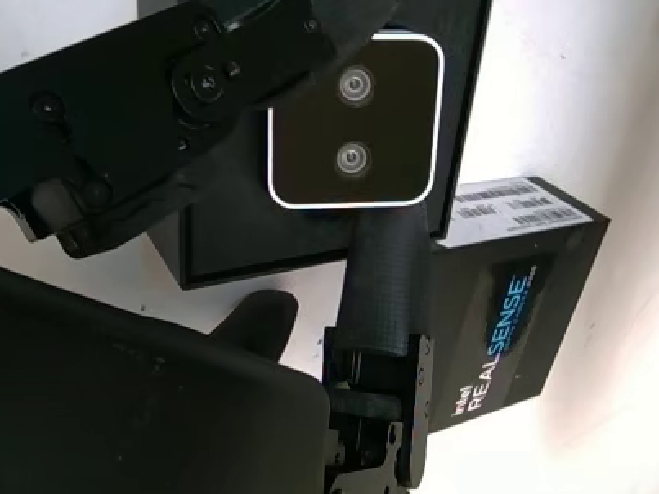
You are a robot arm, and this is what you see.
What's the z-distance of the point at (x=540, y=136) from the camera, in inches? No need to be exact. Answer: 10 in.
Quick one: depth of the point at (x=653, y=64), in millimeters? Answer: 273 mm.
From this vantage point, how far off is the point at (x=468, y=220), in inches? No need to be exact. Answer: 9 in.
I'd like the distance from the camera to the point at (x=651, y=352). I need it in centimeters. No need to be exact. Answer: 40 cm.
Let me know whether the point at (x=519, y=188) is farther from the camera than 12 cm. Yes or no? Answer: Yes.
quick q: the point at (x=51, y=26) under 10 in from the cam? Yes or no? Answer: Yes.
